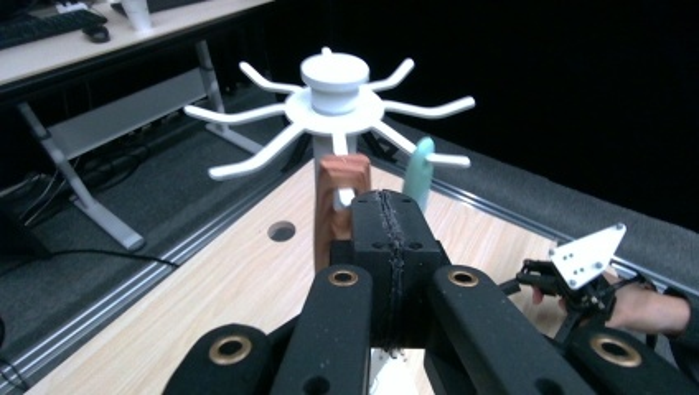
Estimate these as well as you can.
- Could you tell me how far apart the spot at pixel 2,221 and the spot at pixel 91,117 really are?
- 55 centimeters
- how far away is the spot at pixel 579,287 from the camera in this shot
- 40 centimeters
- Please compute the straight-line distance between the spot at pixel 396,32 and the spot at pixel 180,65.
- 118 centimeters
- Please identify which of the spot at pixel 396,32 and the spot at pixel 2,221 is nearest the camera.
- The spot at pixel 2,221
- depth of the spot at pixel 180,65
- 191 centimeters
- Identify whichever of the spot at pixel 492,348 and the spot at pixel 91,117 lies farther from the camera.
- The spot at pixel 91,117
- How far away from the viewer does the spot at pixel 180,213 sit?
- 160 centimeters
